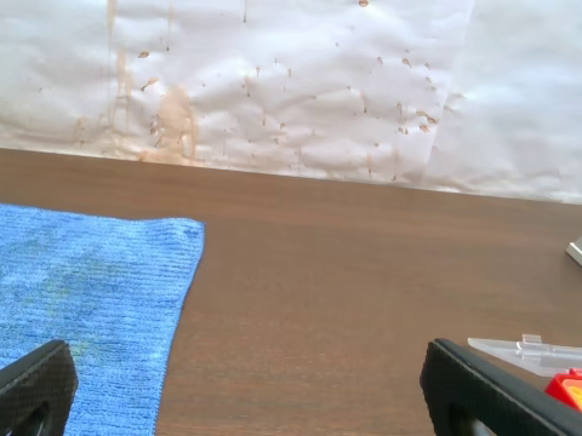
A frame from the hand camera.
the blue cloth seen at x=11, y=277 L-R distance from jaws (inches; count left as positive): 8.8
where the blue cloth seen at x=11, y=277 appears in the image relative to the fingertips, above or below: above
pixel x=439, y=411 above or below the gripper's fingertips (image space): below
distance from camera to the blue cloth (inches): 14.2
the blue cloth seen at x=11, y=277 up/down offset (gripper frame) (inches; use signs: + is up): -5.3
